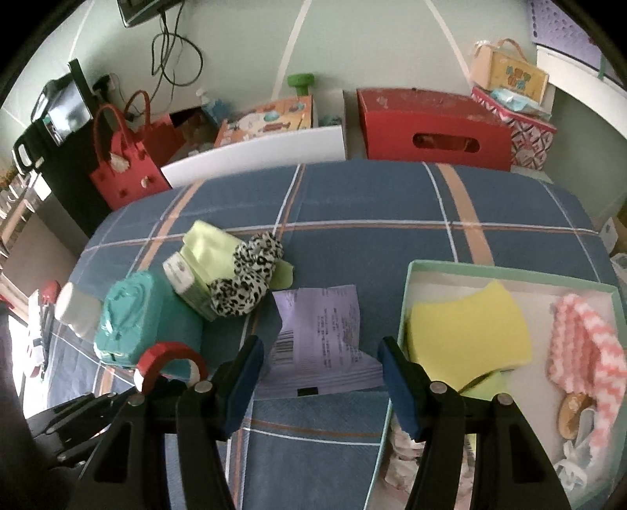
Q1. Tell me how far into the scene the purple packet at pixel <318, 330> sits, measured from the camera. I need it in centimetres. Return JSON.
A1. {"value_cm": 11.6}

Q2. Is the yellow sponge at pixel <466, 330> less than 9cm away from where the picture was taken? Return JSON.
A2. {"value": false}

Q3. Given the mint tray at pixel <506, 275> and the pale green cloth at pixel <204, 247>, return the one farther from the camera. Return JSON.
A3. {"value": "pale green cloth"}

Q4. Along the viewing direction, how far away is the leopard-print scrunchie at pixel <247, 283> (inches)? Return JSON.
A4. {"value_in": 7.5}

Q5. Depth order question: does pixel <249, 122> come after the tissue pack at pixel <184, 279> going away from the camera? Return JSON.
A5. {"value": true}

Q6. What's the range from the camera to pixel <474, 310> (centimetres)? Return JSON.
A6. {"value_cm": 15.0}

